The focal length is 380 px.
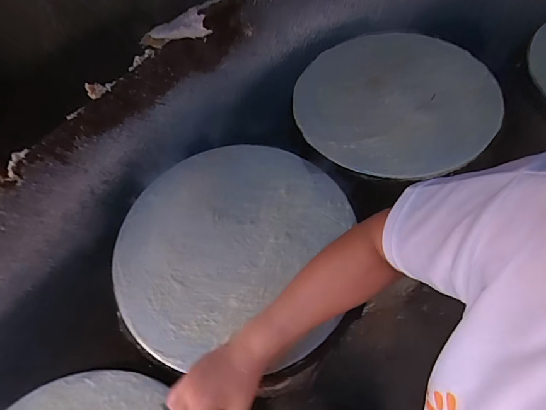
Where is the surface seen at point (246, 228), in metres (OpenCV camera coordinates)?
(-0.042, 0.036, 0.582)

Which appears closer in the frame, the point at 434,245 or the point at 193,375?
the point at 434,245

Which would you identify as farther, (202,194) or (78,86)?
(78,86)

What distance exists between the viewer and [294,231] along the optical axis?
57.8cm

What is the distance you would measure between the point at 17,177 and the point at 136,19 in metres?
0.61

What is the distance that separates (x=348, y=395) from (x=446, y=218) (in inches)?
44.24

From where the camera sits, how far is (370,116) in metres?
0.69

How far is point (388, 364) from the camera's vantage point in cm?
123.9

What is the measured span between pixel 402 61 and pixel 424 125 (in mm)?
159

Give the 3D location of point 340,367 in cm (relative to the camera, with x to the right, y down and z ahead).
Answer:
(22.5, 54.0, 124.7)

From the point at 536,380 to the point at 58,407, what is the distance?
536mm

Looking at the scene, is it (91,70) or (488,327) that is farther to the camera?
(91,70)

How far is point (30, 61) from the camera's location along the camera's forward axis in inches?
42.86

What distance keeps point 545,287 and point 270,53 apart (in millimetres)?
766

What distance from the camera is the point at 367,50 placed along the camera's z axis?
2.569ft

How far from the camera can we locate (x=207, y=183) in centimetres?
62.4

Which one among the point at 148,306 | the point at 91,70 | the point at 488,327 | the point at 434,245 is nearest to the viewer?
the point at 488,327

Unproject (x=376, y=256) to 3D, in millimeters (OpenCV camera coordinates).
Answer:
(111, 55, 404)

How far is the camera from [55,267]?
69.6 cm

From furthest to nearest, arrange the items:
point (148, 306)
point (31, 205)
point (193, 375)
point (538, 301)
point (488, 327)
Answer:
point (31, 205), point (148, 306), point (193, 375), point (488, 327), point (538, 301)

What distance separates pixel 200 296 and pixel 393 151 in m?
0.40

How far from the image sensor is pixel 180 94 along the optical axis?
2.438 feet

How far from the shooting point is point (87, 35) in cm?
100.3
